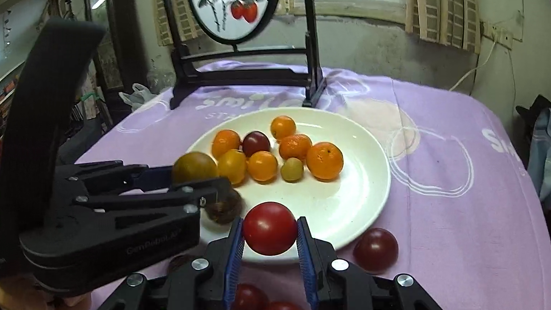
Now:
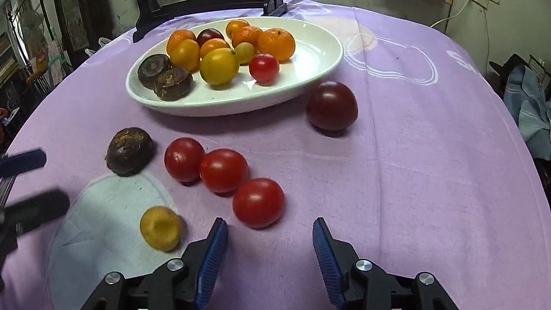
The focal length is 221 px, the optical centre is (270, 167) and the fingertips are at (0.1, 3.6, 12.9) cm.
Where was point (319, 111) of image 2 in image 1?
[366, 259]
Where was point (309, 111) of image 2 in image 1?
[356, 256]
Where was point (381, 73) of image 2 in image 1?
[422, 189]
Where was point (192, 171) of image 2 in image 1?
out of view
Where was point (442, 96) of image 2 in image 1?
[475, 205]
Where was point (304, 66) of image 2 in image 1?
[351, 186]
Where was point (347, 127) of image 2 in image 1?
[388, 268]
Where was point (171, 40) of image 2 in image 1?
[216, 143]
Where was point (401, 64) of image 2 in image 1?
[440, 169]
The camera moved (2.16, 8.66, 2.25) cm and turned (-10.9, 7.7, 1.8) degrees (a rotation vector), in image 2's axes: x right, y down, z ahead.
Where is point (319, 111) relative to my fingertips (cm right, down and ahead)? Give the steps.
Same point in image 1: (366, 259)
Lens distortion: too large to triangulate
Estimated depth ≈ 16.0 cm
Right of the camera ≈ 3.7 cm
Down from the camera ≈ -4.2 cm
From the fingertips = (right, down, depth) - fingertips = (3.7, -4.2, 16.0) - (0.1, 3.6, 12.9) = (3.6, -7.8, 3.1) cm
Between the fingers? no
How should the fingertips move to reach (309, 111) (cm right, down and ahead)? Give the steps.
Same point in image 1: (356, 256)
Lens distortion: too large to triangulate
Estimated depth ≈ 16.8 cm
Right of the camera ≈ 3.1 cm
Down from the camera ≈ -4.4 cm
From the fingertips = (right, down, depth) - fingertips = (3.1, -4.4, 16.8) - (0.1, 3.6, 12.9) = (3.0, -8.0, 3.9) cm
Between the fingers? no
